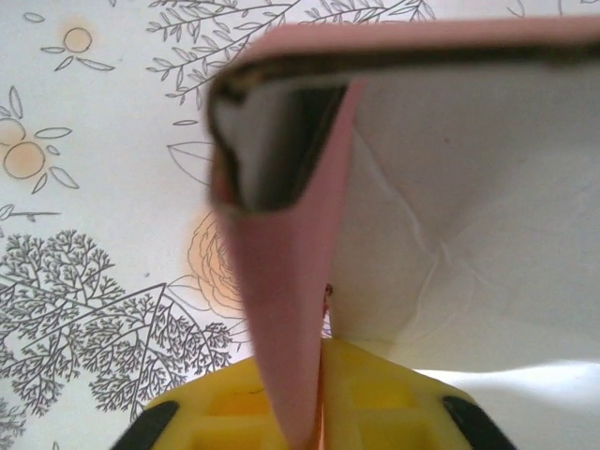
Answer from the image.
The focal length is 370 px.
Test item: indicate whether the line-drawn rose seen at (207, 255) is located left or right of the gripper.
left

What's the remaining forward stroke to the line-drawn rose seen at (207, 255)? Round it. Don't use digits.
four centimetres

